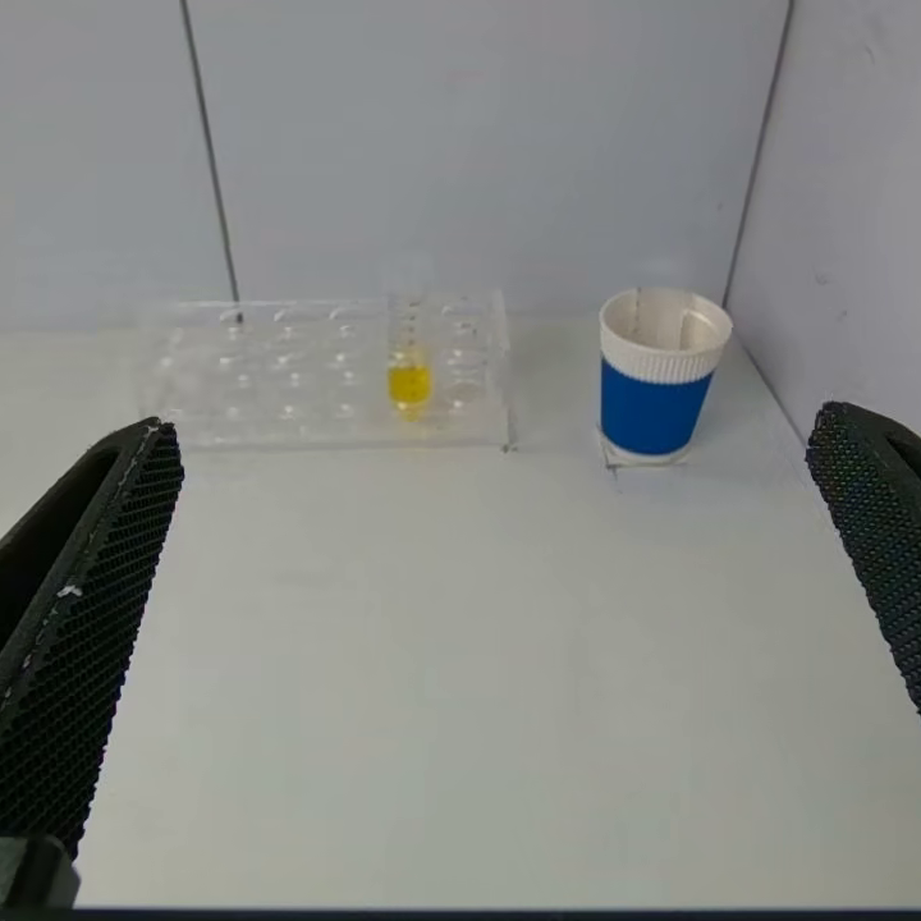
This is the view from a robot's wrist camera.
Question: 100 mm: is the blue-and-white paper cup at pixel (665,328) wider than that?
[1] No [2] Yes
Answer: [1]

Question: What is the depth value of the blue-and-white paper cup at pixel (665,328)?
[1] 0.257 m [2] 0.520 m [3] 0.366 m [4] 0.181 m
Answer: [2]

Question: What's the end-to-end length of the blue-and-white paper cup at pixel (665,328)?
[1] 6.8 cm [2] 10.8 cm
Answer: [2]

